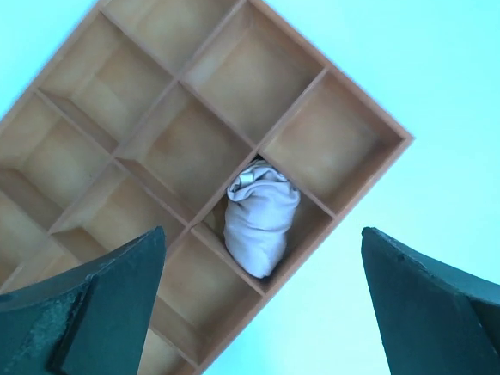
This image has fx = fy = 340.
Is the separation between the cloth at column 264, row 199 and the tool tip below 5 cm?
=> no
